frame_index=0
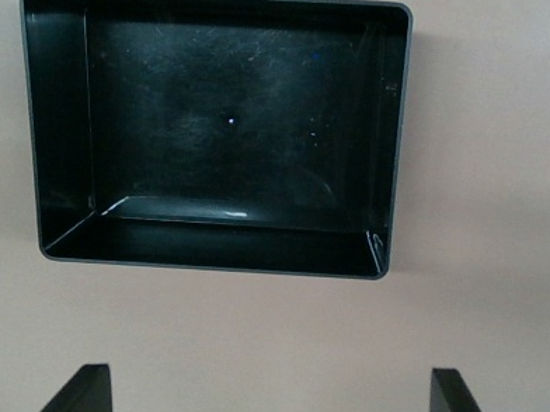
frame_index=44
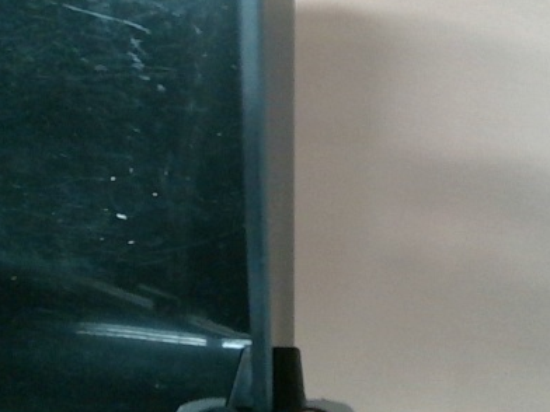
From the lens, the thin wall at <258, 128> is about 10.9 cm away.
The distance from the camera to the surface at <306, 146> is 32.8 cm.
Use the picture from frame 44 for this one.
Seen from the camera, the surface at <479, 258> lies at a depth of 33.6 cm.
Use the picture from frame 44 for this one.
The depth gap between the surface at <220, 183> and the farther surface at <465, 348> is 13.3 cm.
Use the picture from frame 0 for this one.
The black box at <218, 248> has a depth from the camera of 54.1 cm.
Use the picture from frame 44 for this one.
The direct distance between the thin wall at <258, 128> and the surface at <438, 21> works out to 23.2 cm.
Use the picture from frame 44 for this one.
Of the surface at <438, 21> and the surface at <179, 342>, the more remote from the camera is the surface at <438, 21>.
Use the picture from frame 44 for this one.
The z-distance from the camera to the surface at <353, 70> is 31.3 cm.
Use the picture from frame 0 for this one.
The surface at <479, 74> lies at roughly 52.5 cm from the camera.
